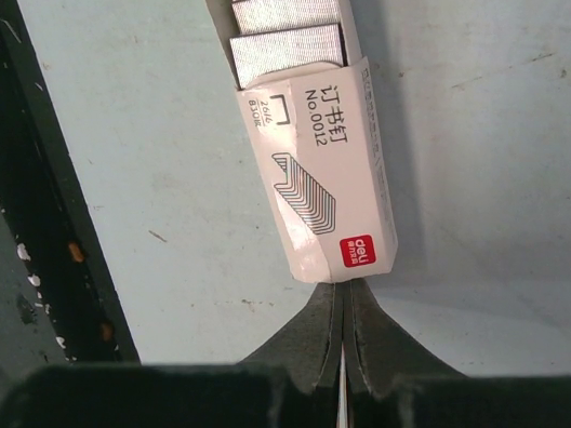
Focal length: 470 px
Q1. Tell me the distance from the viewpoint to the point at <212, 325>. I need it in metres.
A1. 0.182

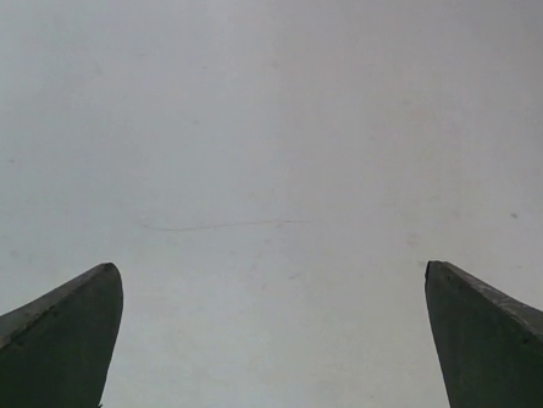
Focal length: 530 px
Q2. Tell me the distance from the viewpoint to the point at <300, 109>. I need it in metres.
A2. 0.524

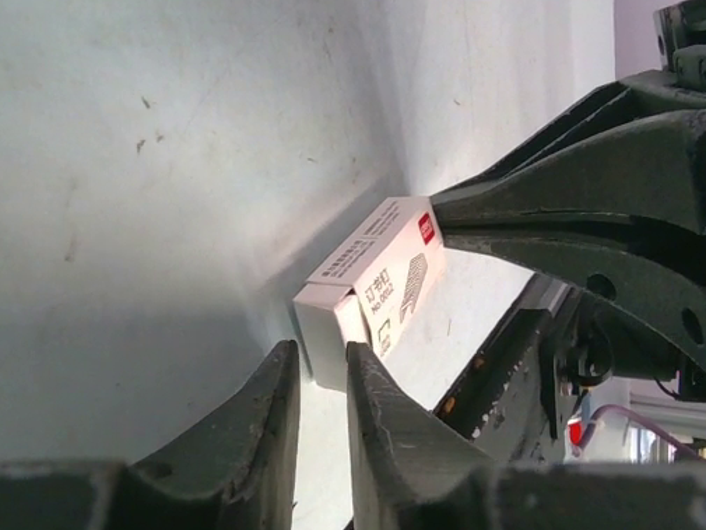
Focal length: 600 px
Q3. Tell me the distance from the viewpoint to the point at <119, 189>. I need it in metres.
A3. 0.112

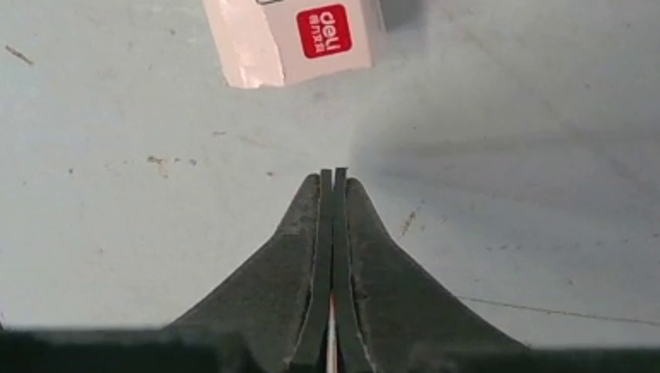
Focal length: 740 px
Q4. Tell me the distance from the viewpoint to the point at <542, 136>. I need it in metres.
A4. 0.148

